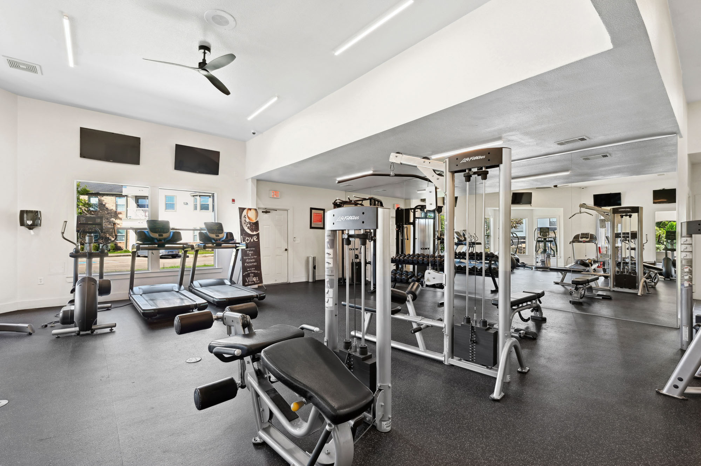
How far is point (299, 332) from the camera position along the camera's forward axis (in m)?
1.92

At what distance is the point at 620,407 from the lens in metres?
2.25

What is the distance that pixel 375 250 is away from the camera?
6.54ft

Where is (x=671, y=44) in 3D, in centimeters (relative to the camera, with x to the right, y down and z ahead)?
(336, -197, 337)

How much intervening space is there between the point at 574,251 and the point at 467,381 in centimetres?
353

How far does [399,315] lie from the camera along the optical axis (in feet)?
11.1

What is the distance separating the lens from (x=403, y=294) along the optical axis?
316 cm

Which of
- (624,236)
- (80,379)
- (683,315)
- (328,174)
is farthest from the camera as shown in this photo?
(328,174)

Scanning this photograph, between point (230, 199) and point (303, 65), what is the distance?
414cm

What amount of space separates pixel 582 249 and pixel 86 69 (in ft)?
25.0

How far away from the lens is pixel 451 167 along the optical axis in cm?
298

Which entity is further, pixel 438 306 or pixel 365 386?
pixel 438 306

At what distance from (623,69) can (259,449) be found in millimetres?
3891

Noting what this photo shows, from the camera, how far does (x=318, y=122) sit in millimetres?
5371

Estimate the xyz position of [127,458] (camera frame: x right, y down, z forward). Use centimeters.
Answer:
(-120, 122, 174)

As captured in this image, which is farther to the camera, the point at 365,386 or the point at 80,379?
the point at 80,379

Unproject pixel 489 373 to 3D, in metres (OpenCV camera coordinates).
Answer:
(1.16, 1.17, 2.68)

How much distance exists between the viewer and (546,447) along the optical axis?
1.83 meters

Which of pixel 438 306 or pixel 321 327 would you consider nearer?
pixel 321 327

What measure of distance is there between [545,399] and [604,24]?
2.70 meters

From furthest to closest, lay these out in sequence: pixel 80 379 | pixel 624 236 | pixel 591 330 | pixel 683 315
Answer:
pixel 624 236 → pixel 591 330 → pixel 683 315 → pixel 80 379

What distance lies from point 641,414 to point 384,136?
3.71m

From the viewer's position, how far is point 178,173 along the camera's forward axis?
6.80 metres
